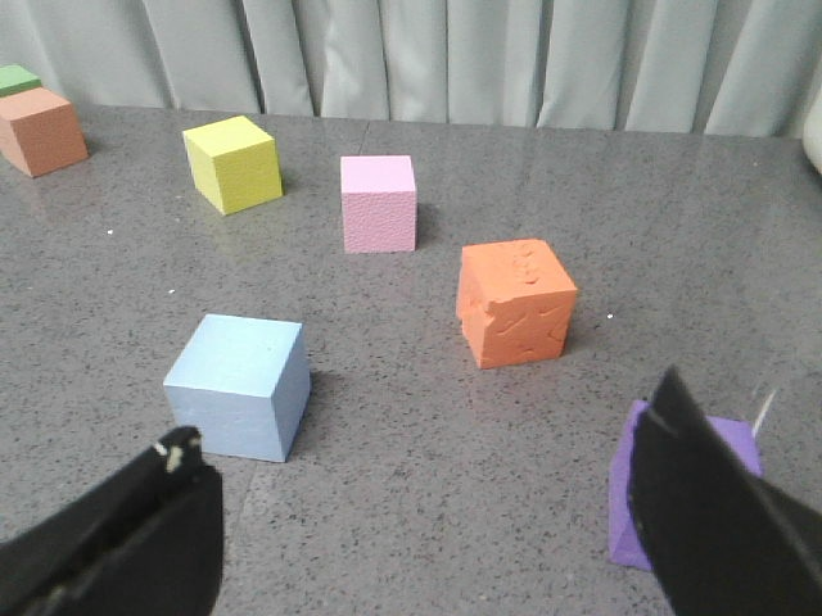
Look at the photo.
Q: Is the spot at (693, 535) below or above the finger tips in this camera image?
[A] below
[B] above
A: A
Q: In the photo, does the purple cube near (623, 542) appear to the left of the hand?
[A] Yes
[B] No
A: B
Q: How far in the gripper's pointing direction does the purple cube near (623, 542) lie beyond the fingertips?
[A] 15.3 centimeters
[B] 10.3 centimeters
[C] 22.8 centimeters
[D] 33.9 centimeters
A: A
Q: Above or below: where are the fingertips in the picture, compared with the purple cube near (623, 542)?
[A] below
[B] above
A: B
